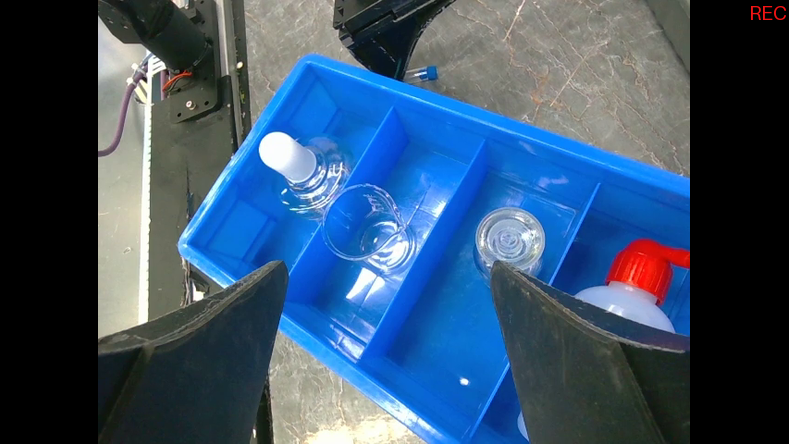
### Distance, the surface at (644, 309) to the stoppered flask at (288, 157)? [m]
0.251 m

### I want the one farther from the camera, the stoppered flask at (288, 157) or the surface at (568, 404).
The stoppered flask at (288, 157)

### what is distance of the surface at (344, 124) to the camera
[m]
0.363 m

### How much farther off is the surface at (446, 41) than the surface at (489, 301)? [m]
0.094 m

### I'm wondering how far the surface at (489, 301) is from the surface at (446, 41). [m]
0.270 m

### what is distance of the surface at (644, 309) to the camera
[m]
0.212 m

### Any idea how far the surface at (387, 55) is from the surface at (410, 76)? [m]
0.054 m

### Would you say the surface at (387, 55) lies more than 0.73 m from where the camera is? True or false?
False

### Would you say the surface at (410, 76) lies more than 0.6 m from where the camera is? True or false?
False

